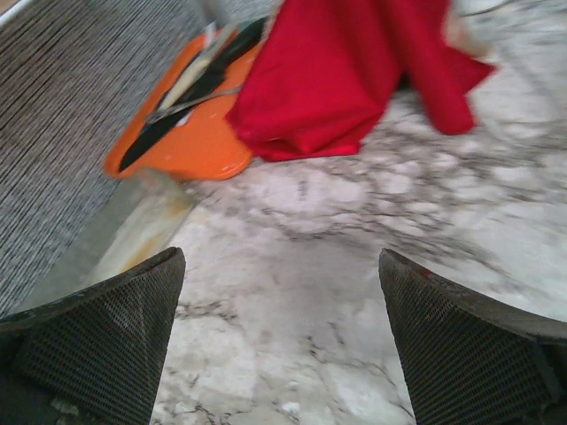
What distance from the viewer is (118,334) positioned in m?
0.092

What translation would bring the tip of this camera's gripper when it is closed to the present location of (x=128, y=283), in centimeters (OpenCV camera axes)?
(-3.9, 0.3, -4.9)

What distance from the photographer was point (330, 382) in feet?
0.728

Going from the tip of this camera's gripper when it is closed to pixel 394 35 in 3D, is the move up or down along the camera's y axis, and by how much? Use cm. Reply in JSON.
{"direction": "up", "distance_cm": 15.5}

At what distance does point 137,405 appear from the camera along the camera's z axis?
0.104 m

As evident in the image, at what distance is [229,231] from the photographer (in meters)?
0.323

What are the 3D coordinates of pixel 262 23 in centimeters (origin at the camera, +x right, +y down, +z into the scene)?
(-3.0, -27.9, 50.4)

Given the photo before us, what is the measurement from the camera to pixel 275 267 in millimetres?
284

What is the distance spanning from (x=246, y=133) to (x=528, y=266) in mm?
271

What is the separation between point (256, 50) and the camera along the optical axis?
0.497 meters

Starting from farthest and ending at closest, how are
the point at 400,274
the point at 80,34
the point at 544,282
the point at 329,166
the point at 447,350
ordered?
the point at 80,34 > the point at 329,166 > the point at 544,282 > the point at 400,274 > the point at 447,350

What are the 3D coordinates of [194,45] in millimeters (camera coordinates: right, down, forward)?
(-145, -276, 564)

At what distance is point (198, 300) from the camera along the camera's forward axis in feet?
0.955

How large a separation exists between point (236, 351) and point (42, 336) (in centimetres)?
20.6

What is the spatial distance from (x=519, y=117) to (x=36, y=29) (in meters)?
0.482

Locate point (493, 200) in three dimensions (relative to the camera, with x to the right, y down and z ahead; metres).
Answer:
(0.157, -0.010, 0.256)

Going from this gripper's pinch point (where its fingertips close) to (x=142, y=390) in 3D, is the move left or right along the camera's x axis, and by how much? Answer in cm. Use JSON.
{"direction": "left", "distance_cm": 3.8}

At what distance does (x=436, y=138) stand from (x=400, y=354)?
0.239 metres

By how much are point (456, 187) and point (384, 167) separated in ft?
0.204

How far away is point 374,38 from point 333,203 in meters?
0.138

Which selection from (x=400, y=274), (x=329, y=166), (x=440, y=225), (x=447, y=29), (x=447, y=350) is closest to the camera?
(x=447, y=350)

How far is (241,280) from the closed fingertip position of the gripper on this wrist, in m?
0.146

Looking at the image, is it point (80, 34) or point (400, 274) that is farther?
point (80, 34)

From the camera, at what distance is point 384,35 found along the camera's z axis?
0.892 feet

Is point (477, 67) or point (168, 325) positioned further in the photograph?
point (477, 67)

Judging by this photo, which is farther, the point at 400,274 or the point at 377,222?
the point at 377,222

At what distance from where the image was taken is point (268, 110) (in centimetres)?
36.3
